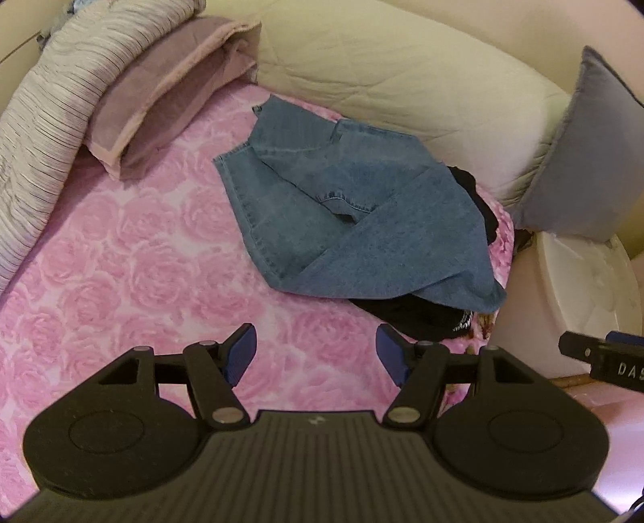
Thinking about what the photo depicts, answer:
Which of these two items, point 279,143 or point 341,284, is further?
point 279,143

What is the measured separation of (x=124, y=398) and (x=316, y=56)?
67.7 cm

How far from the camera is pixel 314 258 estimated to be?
411 millimetres

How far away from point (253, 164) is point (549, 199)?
606 millimetres

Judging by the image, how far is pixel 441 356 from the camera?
0.296ft

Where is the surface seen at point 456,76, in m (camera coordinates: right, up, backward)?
(0.269, 0.364, -0.460)

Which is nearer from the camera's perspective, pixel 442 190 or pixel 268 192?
pixel 442 190

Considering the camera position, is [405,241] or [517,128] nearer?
[405,241]

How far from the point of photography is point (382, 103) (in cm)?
55.1

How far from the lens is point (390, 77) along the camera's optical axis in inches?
20.15

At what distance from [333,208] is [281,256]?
100 millimetres

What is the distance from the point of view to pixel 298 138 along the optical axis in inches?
20.11

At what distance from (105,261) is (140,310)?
13.0 cm

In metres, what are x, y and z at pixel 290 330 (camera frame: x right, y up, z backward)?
(-0.040, -0.096, -0.434)

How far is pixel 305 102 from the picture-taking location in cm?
62.7

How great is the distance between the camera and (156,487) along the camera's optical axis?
0.037m

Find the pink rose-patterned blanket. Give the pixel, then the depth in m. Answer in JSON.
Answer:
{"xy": [133, 282], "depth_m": 0.446}

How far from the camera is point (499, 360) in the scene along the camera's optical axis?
0.084 metres
